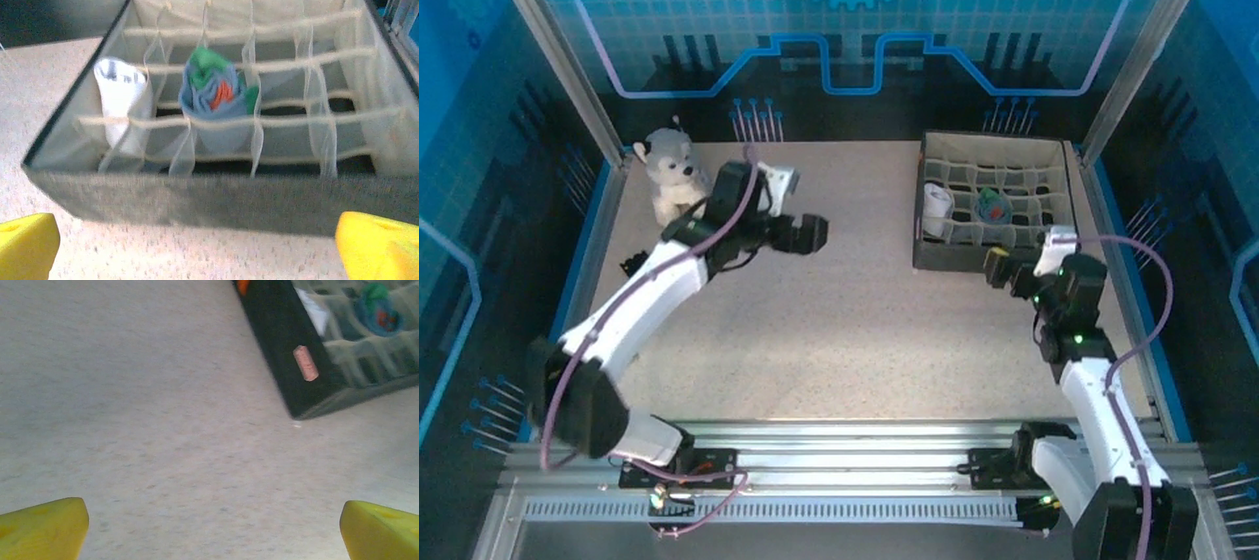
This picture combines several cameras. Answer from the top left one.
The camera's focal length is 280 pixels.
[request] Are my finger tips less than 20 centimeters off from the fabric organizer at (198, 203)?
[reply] Yes.
